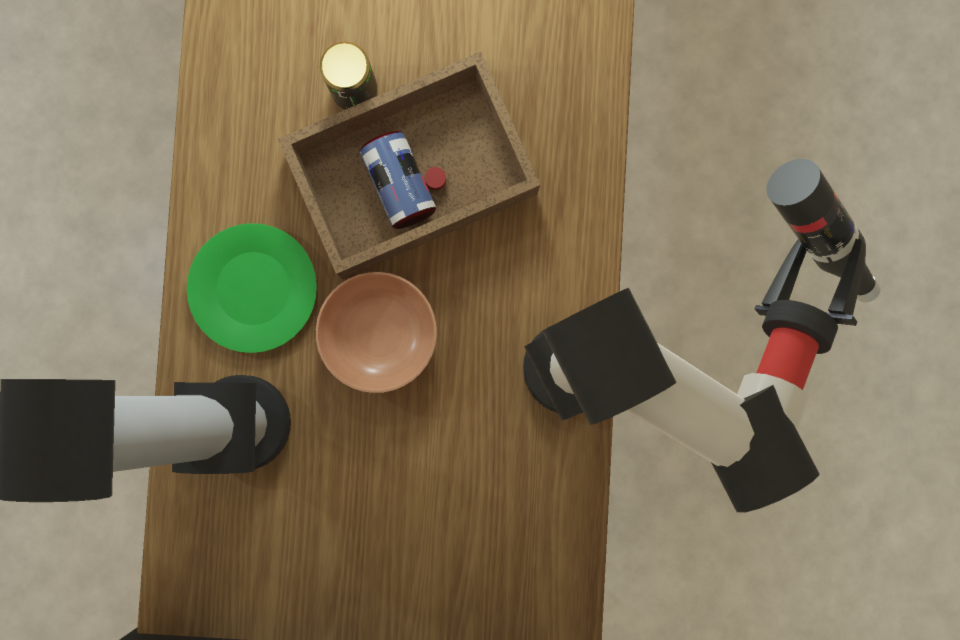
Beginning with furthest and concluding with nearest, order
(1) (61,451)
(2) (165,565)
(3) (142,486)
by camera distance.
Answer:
(3) (142,486) → (2) (165,565) → (1) (61,451)

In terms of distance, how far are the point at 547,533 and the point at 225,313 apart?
545 mm

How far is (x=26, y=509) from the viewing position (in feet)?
8.13

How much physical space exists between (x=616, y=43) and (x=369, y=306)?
513 millimetres

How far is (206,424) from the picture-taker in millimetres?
1307

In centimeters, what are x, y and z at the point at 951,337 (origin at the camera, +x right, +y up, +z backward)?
(103.0, -3.8, -249.7)

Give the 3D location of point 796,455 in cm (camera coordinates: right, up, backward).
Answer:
(32.7, -14.0, -118.0)

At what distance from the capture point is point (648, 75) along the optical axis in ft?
8.31

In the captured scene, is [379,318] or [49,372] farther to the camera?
[49,372]

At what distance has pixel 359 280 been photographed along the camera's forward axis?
61.93 inches

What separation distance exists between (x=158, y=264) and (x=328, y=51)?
1149 mm

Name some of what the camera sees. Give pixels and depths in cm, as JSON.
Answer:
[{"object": "plate", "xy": [251, 287], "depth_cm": 160.5}]

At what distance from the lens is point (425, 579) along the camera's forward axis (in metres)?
1.58

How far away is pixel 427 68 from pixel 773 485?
793 mm

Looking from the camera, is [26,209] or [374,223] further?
[26,209]

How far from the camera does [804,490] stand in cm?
247.7

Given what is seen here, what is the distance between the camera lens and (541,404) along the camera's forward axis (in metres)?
1.57

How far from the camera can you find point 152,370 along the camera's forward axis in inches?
98.29
